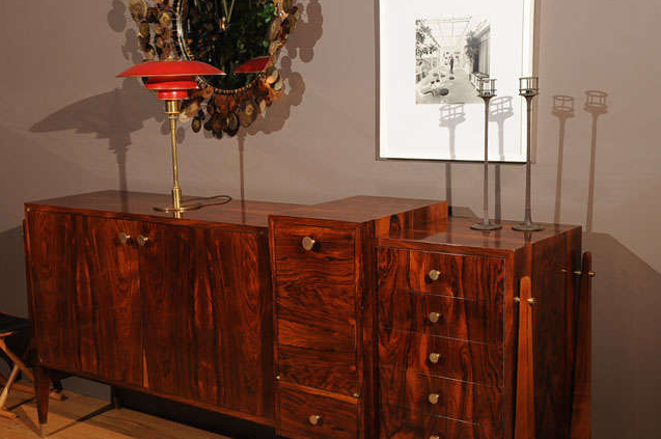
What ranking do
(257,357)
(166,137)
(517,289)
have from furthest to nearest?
(166,137) > (257,357) > (517,289)

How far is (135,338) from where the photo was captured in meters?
3.95

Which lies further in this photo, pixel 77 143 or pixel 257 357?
pixel 77 143

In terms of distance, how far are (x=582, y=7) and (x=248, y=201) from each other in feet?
5.67

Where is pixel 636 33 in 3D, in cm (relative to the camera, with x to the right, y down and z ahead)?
(106, -64, 318)

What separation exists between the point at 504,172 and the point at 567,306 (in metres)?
0.59

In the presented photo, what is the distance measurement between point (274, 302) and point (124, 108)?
1754 millimetres

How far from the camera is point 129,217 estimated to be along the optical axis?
3.87m

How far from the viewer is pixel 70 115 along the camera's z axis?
16.0ft

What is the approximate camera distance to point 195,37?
13.9ft

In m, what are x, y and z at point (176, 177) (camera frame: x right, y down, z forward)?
(-0.69, -0.19, 3.96)

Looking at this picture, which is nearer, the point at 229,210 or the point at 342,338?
the point at 342,338

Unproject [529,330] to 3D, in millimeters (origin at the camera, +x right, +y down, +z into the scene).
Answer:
(638, 358, 2865)

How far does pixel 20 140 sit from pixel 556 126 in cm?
321

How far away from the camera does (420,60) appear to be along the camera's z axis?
3646 millimetres

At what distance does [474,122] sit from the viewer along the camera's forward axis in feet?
11.7

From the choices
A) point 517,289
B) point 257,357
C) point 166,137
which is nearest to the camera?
point 517,289

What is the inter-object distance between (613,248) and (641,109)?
0.51 metres

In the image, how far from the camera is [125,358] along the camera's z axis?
4019mm

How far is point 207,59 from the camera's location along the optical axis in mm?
4209

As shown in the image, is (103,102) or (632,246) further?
(103,102)

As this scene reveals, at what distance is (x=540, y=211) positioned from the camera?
3.46m

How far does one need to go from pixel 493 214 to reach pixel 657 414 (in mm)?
959
